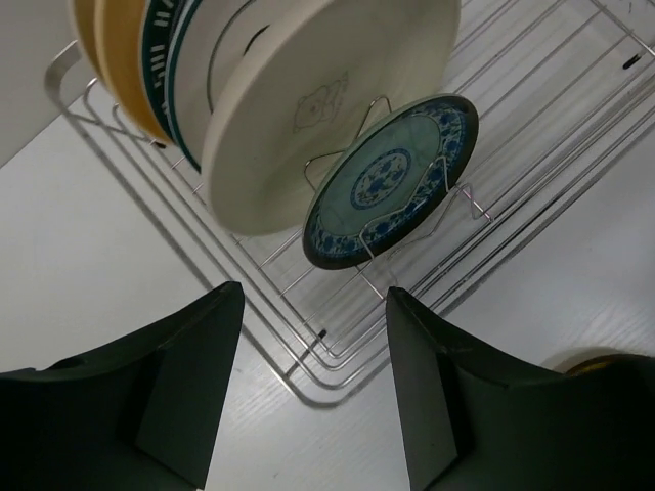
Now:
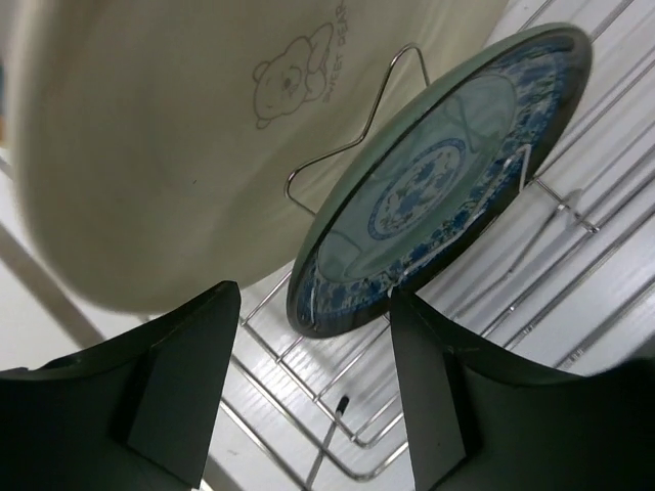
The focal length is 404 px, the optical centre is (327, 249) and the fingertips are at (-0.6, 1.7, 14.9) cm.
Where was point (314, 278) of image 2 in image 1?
[316, 222]
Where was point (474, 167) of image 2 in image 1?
[417, 171]
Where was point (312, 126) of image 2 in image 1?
[322, 136]
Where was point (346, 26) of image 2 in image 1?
[347, 82]
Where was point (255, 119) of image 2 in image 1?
[293, 126]
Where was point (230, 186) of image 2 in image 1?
[273, 163]
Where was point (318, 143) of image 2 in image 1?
[325, 146]
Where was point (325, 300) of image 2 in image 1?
[320, 242]
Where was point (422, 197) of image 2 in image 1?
[384, 185]
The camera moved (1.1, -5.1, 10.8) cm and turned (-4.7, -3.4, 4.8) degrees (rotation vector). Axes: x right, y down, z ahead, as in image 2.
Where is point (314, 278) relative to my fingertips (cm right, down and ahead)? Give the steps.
Match in image 1: (316, 222)
Lens distortion: small
Without the rotation = (316, 222) rotated by (4.7, 3.4, -4.8) degrees = (336, 189)
Shift in y = 189 - 278 = -89 px
Pixels from centre = 189 - 249 = -60 px
Depth = (focal length * move down - pixels from centre * move ahead) / shift = (404 * (-5.1) - (-60) * 10.8) / (-89) = (-2060.4 - (-648)) / (-89) = -1412.4 / (-89) = 15.9 cm
Right of the camera = (x - centre x) * depth / focal length = (314 - 327) * 15.9 / 404 = -0.5 cm
Down from the camera = (y - centre y) * depth / focal length = (278 - 249) * 15.9 / 404 = 1.1 cm
From the fingertips = (right, down, depth) - fingertips = (-0.5, 1.1, 15.9) - (-0.6, 1.7, 14.9) = (0.1, -0.6, 1.0) cm
Between the fingers? maybe
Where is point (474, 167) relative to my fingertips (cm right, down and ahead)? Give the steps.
Match in image 1: (417, 171)
Lens distortion: small
Without the rotation = (417, 171) rotated by (4.7, 3.4, -4.8) degrees = (436, 126)
Shift in y = 126 - 167 = -41 px
Pixels from centre = 126 - 249 = -123 px
Depth = (focal length * move down - pixels from centre * move ahead) / shift = (404 * (-5.1) - (-123) * 10.8) / (-41) = (-2060.4 - (-1328.4)) / (-41) = -732 / (-41) = 17.9 cm
Right of the camera = (x - centre x) * depth / focal length = (474 - 327) * 17.9 / 404 = 6.5 cm
Down from the camera = (y - centre y) * depth / focal length = (167 - 249) * 17.9 / 404 = -3.6 cm
From the fingertips = (right, down, depth) - fingertips = (6.5, -3.6, 17.9) - (-0.6, 1.7, 14.9) = (7.1, -5.3, 3.0) cm
Between the fingers? no
